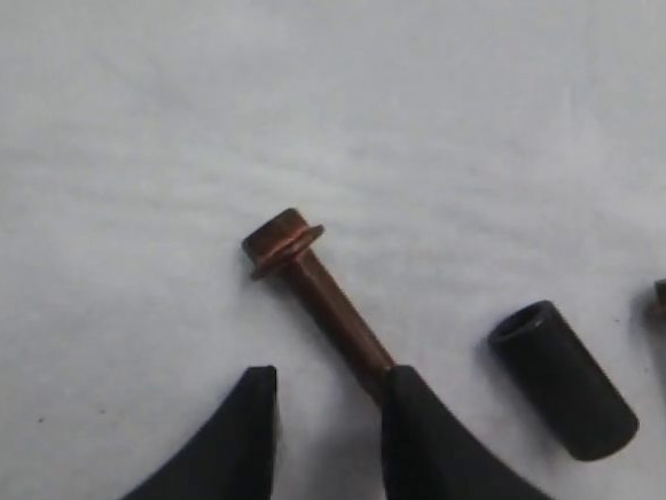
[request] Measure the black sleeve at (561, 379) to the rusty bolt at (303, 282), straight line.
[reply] 61 mm
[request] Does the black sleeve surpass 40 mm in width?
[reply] no
